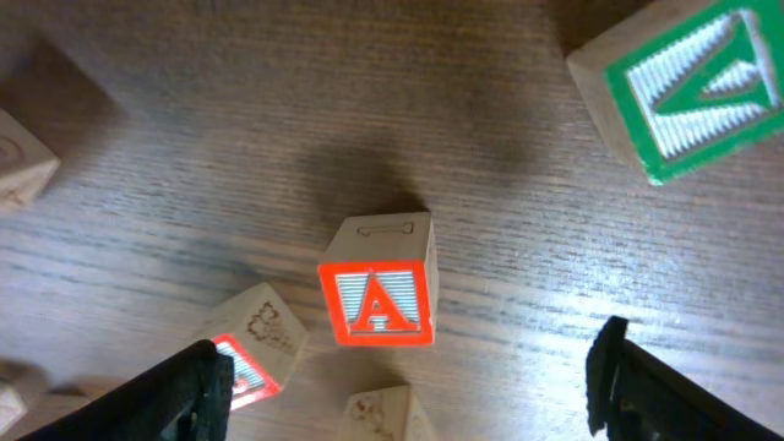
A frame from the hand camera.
Turning the photo 90 degrees so its left edge becomes the bottom, would the cube at (254, 328) be below or above the gripper? Answer in JSON. Answer: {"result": "below"}
Which side should I shove the cube at (254, 328) from, right or left, so it slides out of the frame across the closer side edge? Answer in JSON. Answer: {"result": "right"}
